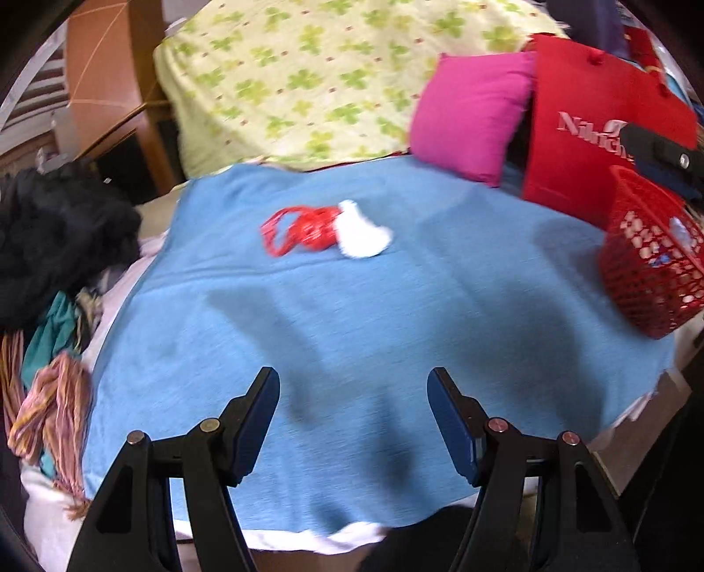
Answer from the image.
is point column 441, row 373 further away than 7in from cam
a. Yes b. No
b. No
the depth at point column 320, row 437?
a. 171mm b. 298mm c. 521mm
a. 171mm
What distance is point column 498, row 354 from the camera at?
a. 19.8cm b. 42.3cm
a. 19.8cm
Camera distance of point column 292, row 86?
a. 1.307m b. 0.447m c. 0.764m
c. 0.764m
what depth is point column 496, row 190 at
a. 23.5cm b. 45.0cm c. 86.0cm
b. 45.0cm
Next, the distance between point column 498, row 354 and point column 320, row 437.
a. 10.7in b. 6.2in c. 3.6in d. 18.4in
b. 6.2in
